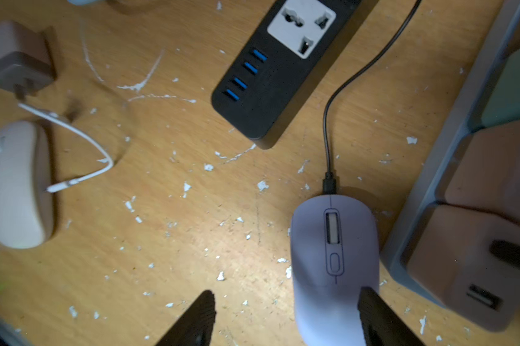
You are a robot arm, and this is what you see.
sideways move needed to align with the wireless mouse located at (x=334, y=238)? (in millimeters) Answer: Around 28 mm to the right.
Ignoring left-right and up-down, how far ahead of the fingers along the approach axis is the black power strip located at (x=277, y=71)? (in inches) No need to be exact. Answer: Around 4 in to go.
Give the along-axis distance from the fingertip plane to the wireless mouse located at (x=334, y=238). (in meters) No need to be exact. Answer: Close to 0.04 m.
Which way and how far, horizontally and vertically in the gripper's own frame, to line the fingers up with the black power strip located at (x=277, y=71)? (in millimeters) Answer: You'd move 9 mm to the left and 88 mm up.
